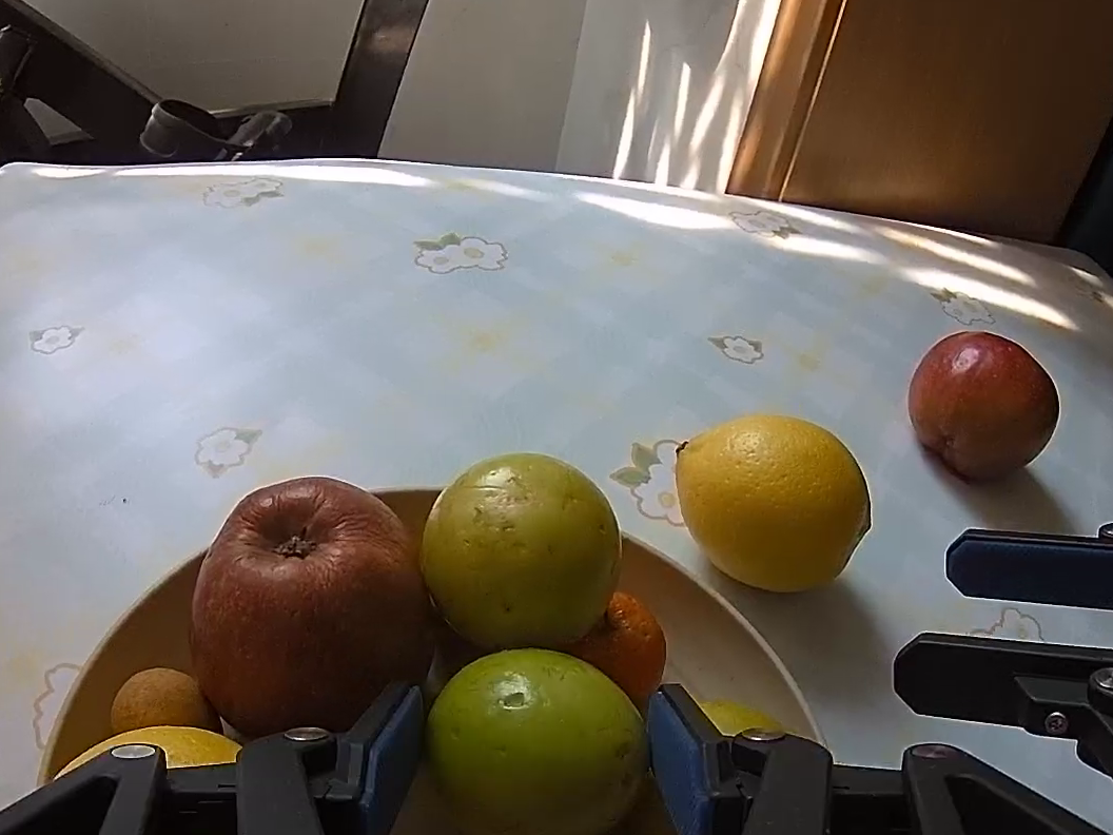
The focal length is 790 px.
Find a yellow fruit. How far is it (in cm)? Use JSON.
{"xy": [770, 491], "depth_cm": 22.3}
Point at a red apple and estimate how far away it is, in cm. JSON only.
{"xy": [981, 402], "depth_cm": 28.4}
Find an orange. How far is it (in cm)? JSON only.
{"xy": [625, 644], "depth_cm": 19.9}
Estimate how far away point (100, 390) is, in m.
0.273
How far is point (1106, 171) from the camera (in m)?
0.515
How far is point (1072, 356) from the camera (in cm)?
41.5
